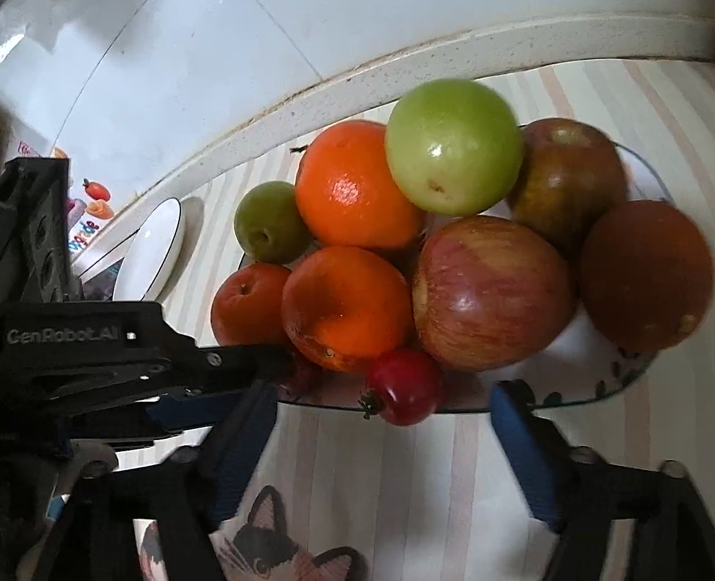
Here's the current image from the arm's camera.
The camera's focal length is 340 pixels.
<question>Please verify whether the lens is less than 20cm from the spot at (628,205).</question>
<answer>yes</answer>
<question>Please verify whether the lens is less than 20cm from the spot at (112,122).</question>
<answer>no</answer>
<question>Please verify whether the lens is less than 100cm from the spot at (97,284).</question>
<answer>yes</answer>
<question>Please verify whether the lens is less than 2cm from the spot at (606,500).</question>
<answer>no</answer>
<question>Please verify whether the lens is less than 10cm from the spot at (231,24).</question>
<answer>no</answer>
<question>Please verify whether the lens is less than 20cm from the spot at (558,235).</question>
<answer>yes</answer>
